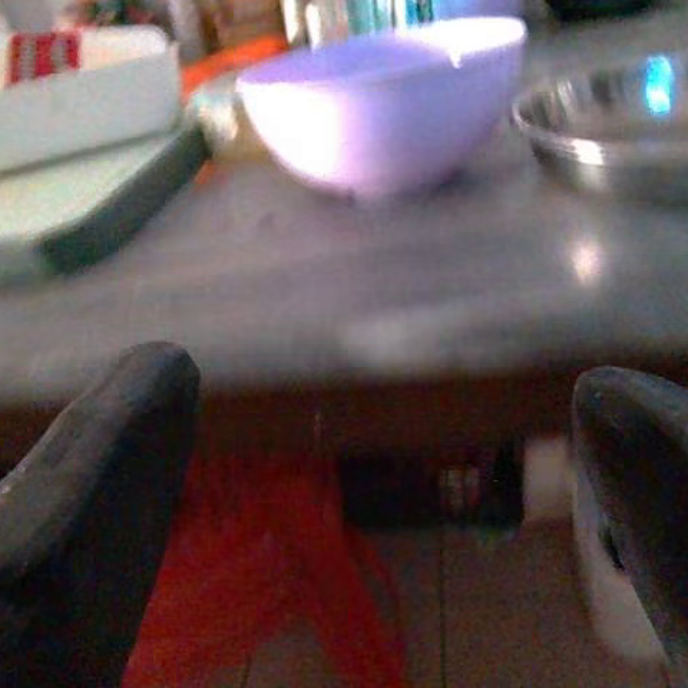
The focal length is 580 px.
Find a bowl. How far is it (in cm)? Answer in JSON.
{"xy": [374, 115], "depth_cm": 22.3}
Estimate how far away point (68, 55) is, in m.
0.392
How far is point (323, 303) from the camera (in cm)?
20.6
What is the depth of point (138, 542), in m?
0.074
